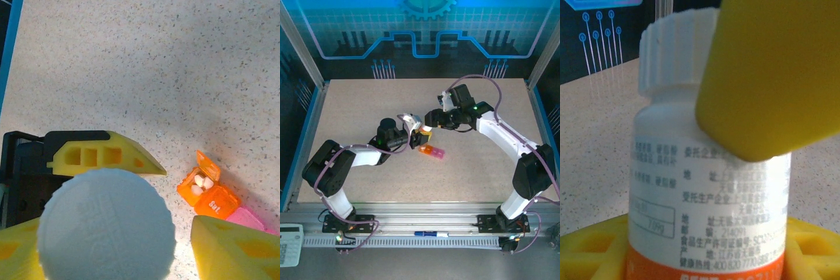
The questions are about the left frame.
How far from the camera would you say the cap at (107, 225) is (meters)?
0.063
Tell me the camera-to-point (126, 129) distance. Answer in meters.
0.334
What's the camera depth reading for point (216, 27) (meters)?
0.270
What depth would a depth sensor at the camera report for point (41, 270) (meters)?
0.068
